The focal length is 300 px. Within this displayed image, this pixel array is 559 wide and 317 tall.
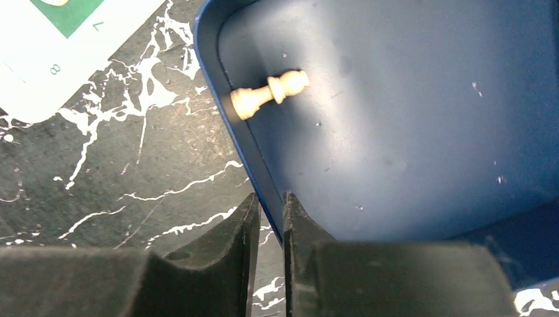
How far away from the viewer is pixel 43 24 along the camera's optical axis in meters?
0.166

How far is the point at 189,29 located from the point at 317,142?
96 millimetres

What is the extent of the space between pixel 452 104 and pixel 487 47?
35 mm

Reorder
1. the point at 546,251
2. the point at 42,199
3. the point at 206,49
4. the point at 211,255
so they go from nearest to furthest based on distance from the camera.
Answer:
1. the point at 211,255
2. the point at 206,49
3. the point at 546,251
4. the point at 42,199

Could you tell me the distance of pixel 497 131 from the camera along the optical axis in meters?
0.182

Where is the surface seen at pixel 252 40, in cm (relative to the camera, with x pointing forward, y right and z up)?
(16.8, -1.5, 6.5)

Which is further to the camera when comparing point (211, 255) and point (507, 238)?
point (507, 238)

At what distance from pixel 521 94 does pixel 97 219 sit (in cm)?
27.9

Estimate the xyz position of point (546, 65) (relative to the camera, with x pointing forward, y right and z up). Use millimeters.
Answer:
(171, 155, 54)

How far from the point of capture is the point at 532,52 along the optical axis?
0.556ft

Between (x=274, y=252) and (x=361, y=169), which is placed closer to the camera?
(x=361, y=169)

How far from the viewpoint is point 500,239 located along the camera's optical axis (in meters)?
0.188

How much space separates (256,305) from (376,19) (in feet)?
0.683

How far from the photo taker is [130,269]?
0.033 meters

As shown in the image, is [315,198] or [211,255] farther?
[315,198]

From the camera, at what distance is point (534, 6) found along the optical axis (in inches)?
6.40

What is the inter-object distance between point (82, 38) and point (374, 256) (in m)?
0.196

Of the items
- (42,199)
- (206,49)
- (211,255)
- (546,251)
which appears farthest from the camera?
(42,199)

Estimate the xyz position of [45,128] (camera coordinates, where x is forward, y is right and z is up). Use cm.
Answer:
(18.4, -14.2, 1.8)

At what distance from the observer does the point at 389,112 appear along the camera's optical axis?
0.589 feet

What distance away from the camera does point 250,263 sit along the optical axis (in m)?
0.113

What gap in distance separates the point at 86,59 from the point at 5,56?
0.044 meters

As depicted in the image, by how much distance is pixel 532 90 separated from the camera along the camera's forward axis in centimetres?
17.5
